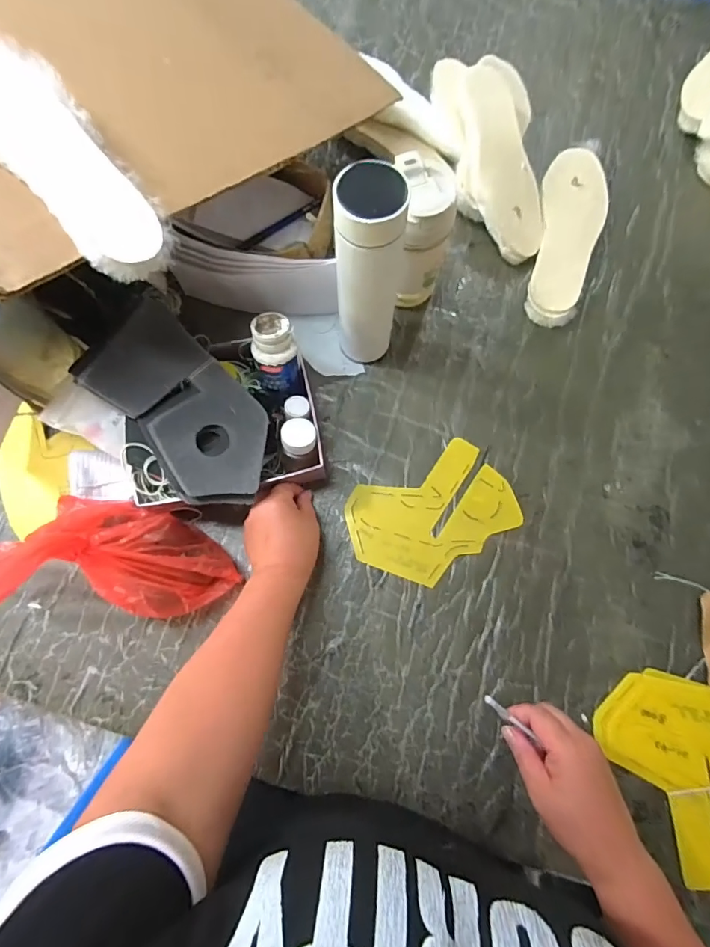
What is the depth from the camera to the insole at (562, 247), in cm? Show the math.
Edge pixels: (581, 146), (555, 327)
Actual size parallel to the image plane ~ 24.5 cm
Apparent size = sqrt((581 - 555)**2 + (327 - 146)**2) = 183 px
Focal length ~ 450 px
Distance from the camera = focal length * actual size / apparent size = 450 * 24.5 / 183 = 60.2 cm
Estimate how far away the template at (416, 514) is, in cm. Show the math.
Edge pixels: (355, 557), (508, 482)
Actual size parallel to the image plane ~ 20.1 cm
Apparent size = sqrt((508 - 355)**2 + (557 - 482)**2) = 170 px
Distance from the camera = focal length * actual size / apparent size = 450 * 20.1 / 170 = 53.2 cm
